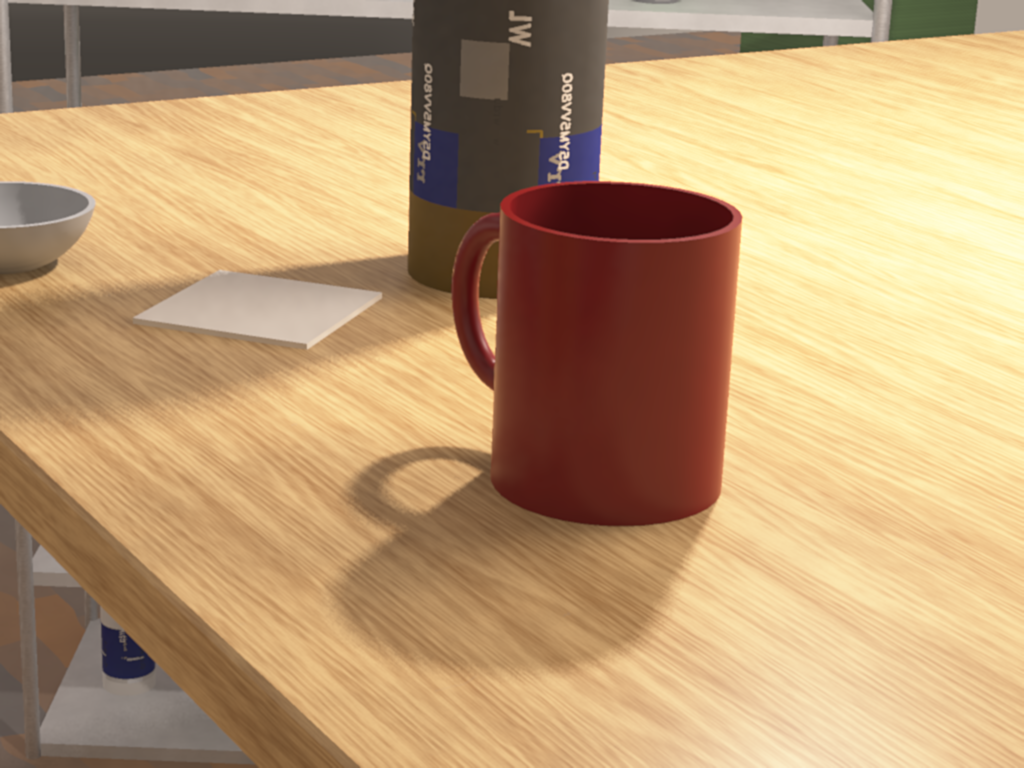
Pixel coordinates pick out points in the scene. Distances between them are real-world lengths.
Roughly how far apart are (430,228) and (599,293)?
28.0cm

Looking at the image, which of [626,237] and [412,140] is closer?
[626,237]

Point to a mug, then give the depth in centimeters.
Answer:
(605, 347), 65.7 centimeters

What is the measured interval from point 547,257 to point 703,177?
1.686 feet

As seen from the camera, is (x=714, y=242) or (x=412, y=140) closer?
(x=714, y=242)

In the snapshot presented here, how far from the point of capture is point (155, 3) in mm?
1860

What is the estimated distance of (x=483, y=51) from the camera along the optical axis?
0.881 meters

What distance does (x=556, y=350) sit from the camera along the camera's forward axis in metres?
0.663

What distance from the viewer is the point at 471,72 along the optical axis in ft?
2.906

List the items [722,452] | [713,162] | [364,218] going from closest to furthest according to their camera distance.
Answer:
[722,452] < [364,218] < [713,162]

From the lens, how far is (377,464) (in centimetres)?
72.2

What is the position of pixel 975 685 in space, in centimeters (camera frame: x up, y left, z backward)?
(-8.6, -13.2, -58.0)

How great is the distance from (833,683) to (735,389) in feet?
0.818

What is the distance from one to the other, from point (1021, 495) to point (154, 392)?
0.326m

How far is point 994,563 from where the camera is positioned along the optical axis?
0.661 m

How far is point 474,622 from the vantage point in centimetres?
60.6

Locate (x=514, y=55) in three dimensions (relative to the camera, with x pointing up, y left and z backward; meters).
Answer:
(0.142, -0.001, -0.880)

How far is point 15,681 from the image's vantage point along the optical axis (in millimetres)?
2271
